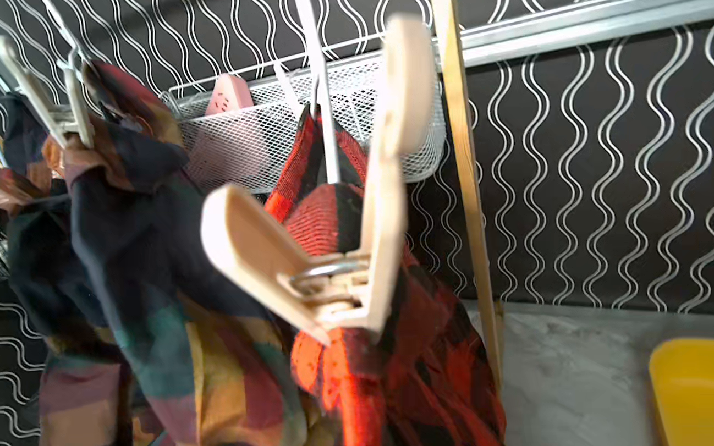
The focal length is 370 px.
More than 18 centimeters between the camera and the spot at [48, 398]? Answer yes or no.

Yes.

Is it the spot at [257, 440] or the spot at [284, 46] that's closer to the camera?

The spot at [257, 440].

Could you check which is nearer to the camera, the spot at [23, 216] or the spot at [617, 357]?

The spot at [23, 216].

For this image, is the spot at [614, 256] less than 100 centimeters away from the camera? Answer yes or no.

Yes.

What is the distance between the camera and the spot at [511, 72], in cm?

43.6 centimeters.

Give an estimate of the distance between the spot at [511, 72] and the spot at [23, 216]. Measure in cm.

51.8 centimeters.

